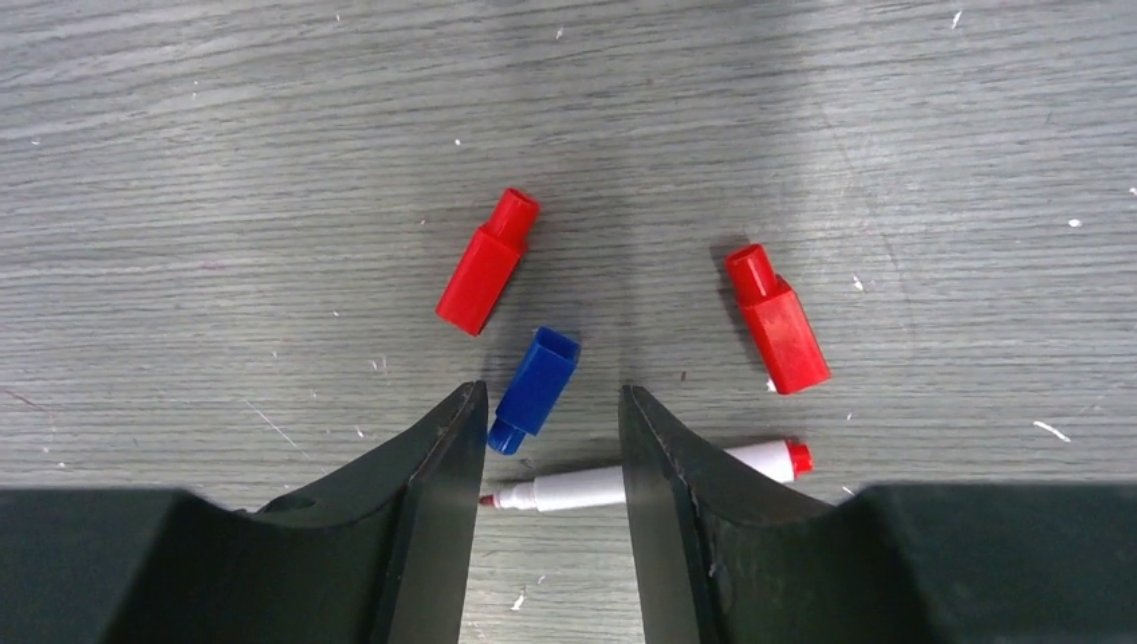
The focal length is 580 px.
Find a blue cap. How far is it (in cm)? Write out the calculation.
Pixel: (534, 388)
Endpoints: (501, 453), (563, 336)
Apparent size = √((563 − 501)² + (453 − 336)²) = 132 px
Real size ≈ 3.4 cm
Distance = focal length × real size / apparent size = 580 × 3.4 / 132 = 14.9 cm
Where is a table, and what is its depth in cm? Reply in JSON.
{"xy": [270, 161], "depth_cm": 14.2}
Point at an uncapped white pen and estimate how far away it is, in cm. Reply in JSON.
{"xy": [590, 493], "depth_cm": 15.4}
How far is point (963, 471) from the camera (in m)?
0.15
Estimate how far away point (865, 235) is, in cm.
13.0
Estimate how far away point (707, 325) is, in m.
0.14
